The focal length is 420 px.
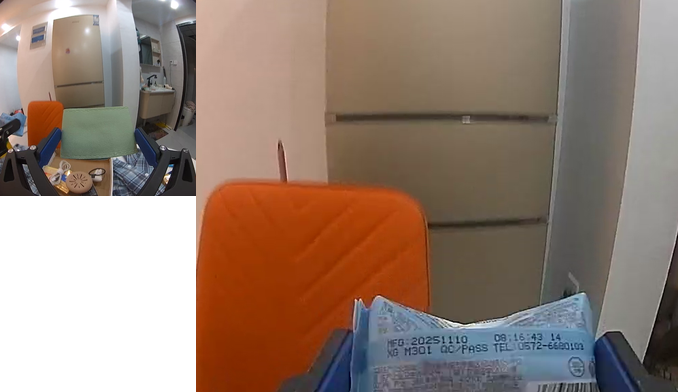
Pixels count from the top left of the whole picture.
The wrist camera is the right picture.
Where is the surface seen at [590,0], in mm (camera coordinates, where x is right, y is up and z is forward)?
(485, 649, 1194)

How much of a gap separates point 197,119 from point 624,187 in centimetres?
138.9

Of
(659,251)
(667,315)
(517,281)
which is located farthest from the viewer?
(667,315)

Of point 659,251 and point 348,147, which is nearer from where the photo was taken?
point 348,147

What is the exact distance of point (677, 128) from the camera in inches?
40.66

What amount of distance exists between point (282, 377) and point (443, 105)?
2.010 feet

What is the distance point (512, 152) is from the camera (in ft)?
3.024

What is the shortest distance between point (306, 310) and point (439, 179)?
0.473 meters

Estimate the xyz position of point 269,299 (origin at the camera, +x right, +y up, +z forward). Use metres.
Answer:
(-0.232, -0.137, 0.527)

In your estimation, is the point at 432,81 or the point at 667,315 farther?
the point at 667,315

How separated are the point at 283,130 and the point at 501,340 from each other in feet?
4.475

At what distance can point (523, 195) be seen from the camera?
0.953 metres

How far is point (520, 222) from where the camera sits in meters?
0.973

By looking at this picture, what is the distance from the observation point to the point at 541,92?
2.925 ft

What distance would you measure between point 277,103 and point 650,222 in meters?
1.232

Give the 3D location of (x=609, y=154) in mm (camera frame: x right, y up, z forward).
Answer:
(498, 126, 1143)

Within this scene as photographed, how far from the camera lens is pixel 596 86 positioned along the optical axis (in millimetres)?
1196

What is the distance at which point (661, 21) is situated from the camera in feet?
3.106

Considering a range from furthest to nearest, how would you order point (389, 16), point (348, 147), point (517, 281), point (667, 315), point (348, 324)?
point (667, 315)
point (517, 281)
point (348, 147)
point (389, 16)
point (348, 324)

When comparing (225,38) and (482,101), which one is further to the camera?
(225,38)

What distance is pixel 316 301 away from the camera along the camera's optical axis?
519mm

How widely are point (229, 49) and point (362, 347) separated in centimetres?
141.8

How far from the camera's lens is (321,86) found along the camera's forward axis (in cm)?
130.9
